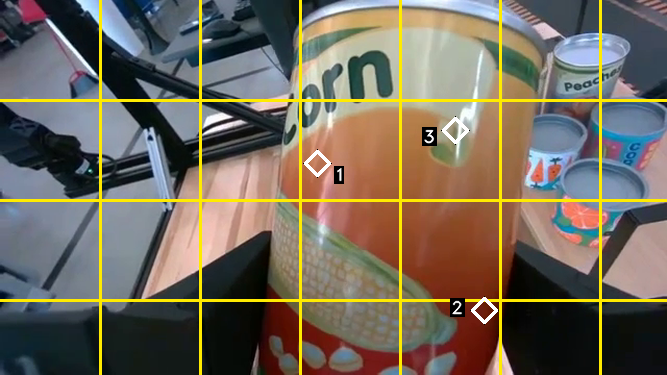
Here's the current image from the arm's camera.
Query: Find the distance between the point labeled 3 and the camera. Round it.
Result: It's roughly 7 cm from the lens.
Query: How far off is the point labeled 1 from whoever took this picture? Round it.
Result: 7 cm.
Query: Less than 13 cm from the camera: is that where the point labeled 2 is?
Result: yes
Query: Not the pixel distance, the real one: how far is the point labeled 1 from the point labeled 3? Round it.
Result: Somewhere around 3 cm.
